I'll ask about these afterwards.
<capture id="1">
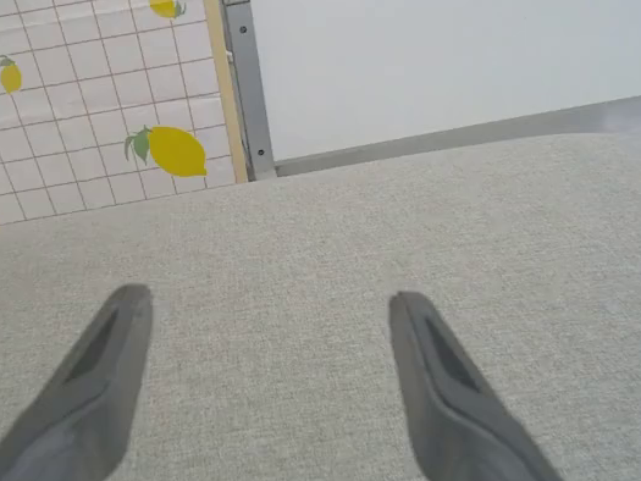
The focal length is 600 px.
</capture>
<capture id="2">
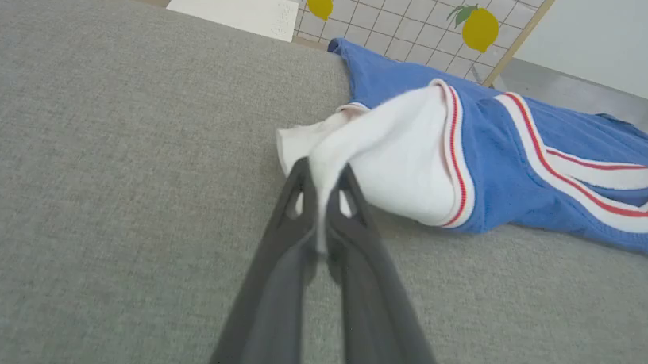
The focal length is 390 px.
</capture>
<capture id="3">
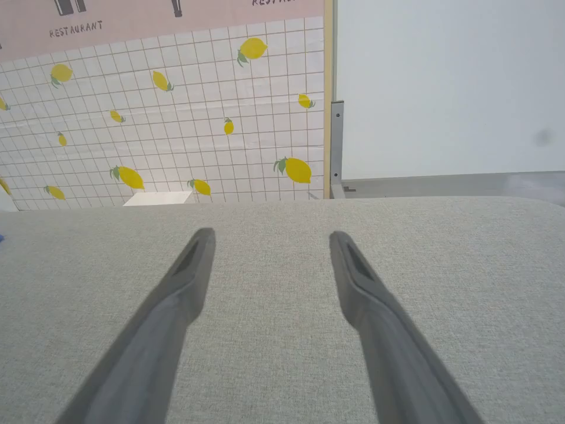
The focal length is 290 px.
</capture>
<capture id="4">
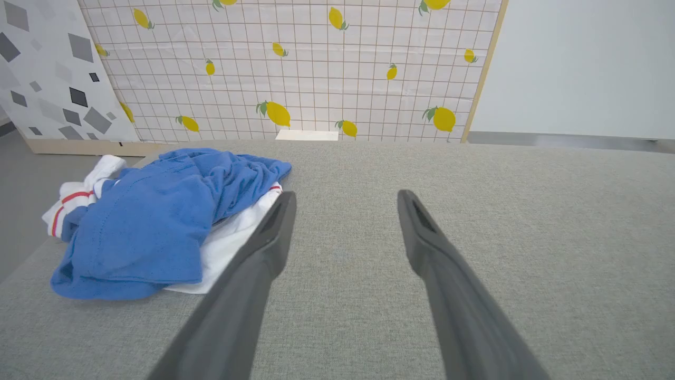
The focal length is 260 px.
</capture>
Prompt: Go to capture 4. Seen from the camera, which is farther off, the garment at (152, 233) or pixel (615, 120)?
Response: pixel (615, 120)

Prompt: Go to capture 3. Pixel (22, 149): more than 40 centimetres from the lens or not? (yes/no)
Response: yes

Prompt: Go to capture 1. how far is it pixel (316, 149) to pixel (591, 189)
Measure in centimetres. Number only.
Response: 81

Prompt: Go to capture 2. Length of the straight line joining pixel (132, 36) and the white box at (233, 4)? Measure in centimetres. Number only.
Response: 50

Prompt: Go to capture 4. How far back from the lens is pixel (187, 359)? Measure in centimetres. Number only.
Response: 5

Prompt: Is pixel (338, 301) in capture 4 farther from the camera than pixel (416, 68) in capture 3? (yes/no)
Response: no

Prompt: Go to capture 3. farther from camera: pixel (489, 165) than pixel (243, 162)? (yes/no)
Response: yes

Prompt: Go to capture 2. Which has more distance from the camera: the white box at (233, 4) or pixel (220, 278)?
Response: white box at (233, 4)

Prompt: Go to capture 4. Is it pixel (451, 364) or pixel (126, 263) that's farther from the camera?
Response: pixel (126, 263)

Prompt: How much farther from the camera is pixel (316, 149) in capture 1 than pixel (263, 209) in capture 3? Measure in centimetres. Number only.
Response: 73

